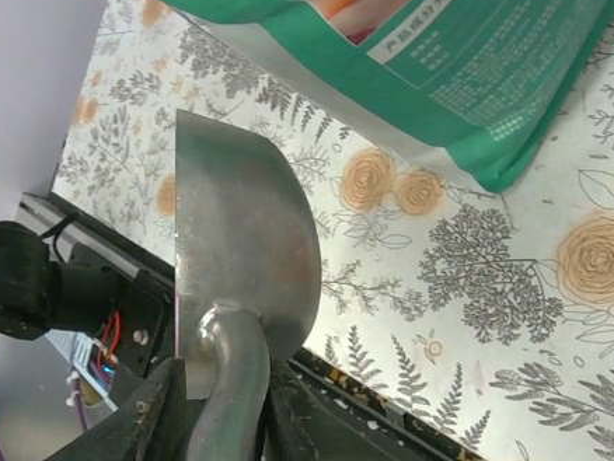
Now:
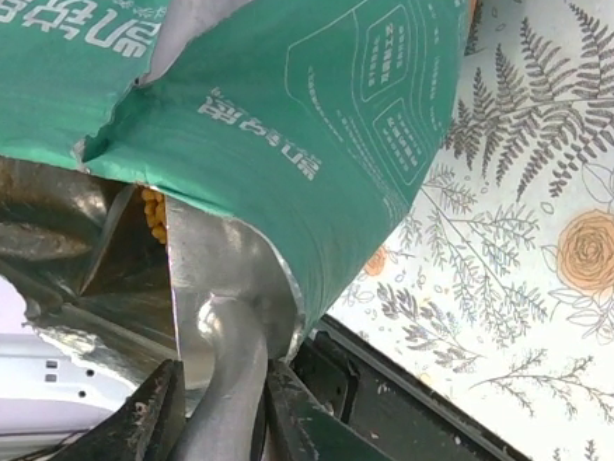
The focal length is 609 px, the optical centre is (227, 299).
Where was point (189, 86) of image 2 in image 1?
out of view
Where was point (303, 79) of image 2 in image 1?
out of view
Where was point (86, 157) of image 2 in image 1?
out of view
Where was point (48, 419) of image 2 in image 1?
out of view
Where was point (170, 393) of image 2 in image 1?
on the gripper
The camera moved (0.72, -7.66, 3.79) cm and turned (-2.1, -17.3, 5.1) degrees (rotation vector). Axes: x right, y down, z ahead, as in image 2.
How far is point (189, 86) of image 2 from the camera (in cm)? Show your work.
In image 1: out of view, so can't triangulate
Depth ≈ 16.2 cm
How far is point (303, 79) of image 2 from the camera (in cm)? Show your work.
In image 1: out of view, so can't triangulate
Depth ≈ 17.9 cm
